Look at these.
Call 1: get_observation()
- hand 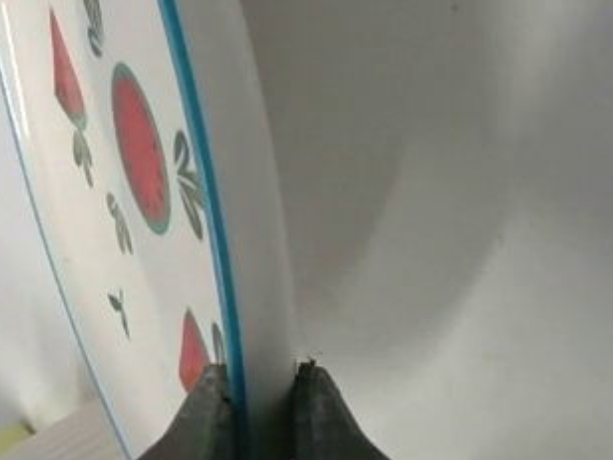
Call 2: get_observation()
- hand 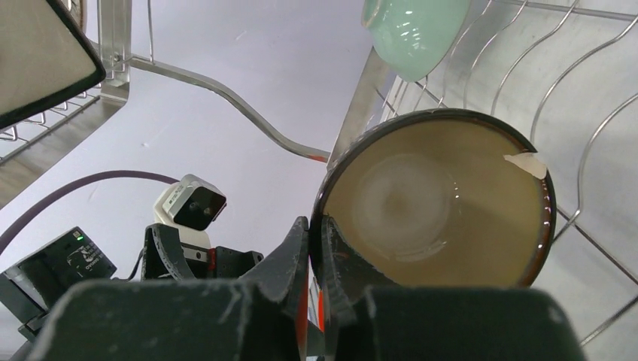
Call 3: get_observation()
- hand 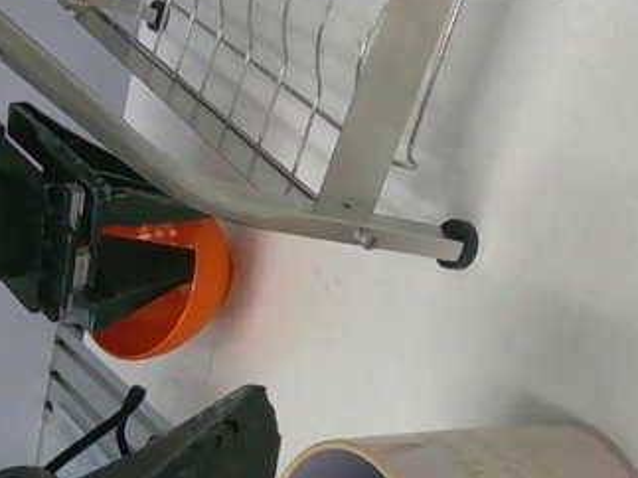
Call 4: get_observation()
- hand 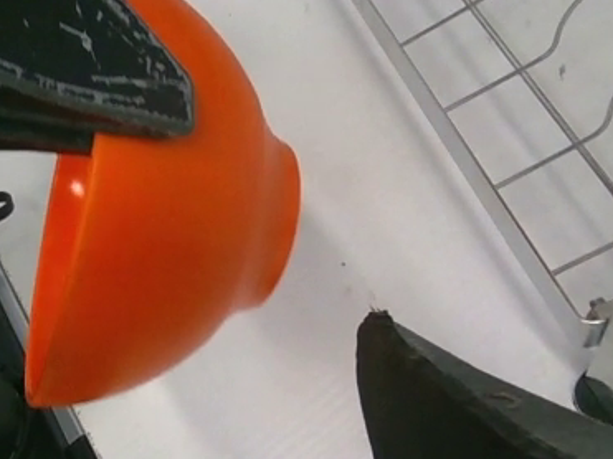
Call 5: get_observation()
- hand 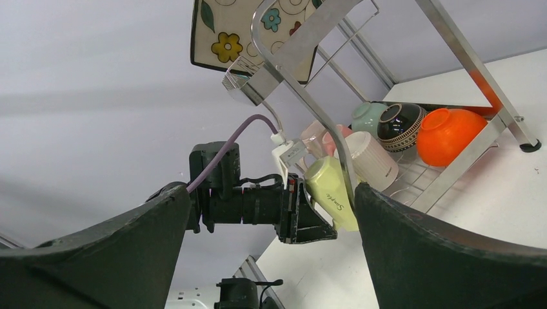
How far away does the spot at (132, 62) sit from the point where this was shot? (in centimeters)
About 69.0 centimeters

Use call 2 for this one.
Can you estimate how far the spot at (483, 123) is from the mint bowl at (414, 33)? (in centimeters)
About 17.0 centimeters

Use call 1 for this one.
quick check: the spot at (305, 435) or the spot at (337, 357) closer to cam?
The spot at (305, 435)

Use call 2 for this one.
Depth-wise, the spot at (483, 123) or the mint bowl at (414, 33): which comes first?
The spot at (483, 123)

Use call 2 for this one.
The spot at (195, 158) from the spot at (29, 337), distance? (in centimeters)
About 33.7 centimeters

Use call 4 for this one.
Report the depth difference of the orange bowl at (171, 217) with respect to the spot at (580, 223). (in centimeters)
About -17.6 centimeters

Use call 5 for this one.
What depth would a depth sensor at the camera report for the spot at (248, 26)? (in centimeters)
About 42.8 centimeters

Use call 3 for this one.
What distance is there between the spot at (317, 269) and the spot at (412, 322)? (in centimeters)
About 8.8 centimeters

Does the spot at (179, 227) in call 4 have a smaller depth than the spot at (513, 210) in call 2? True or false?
True

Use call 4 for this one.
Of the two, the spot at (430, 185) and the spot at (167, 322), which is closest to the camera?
The spot at (167, 322)

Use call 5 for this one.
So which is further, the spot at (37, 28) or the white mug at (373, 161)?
The spot at (37, 28)

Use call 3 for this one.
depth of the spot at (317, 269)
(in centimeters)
About 49.3 centimeters

